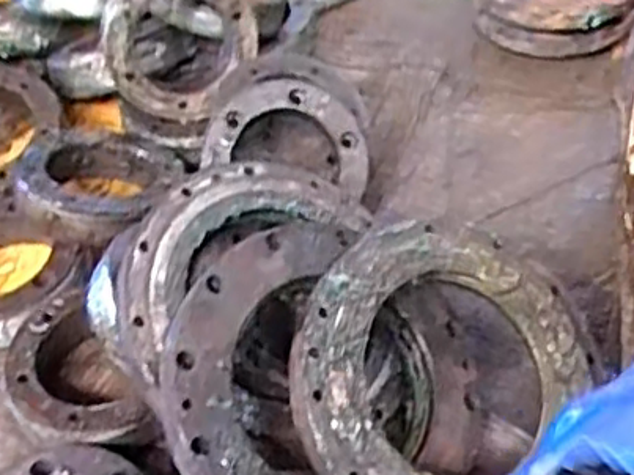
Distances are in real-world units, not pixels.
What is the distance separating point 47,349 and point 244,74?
32.3 cm

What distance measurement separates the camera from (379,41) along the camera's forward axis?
3.486 ft

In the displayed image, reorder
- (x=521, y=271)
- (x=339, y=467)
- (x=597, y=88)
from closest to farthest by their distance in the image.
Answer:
(x=339, y=467) < (x=521, y=271) < (x=597, y=88)

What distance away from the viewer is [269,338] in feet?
2.464

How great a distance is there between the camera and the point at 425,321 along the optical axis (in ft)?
2.306

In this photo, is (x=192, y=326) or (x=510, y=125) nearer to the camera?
(x=192, y=326)

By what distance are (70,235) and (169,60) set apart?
24.6cm

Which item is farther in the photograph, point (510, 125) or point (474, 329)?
point (510, 125)

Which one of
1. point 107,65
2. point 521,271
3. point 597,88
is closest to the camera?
point 521,271

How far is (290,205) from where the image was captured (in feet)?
2.369

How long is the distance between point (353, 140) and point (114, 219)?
0.228m

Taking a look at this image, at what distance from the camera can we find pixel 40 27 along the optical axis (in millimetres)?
957

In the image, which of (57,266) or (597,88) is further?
(597,88)

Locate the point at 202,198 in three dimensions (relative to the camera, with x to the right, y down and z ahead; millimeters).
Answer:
(-88, -29, 691)

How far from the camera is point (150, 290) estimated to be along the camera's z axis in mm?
655

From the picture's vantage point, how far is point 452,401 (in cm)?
69.7

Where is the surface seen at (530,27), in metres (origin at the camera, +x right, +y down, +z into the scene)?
(0.236, -0.232, 0.985)

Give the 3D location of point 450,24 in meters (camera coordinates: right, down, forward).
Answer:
(0.161, -0.257, 1.080)

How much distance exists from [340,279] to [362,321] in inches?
1.36

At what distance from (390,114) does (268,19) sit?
162 millimetres

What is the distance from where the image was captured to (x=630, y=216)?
812mm

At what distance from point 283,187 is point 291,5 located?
382mm

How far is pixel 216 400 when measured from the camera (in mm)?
611
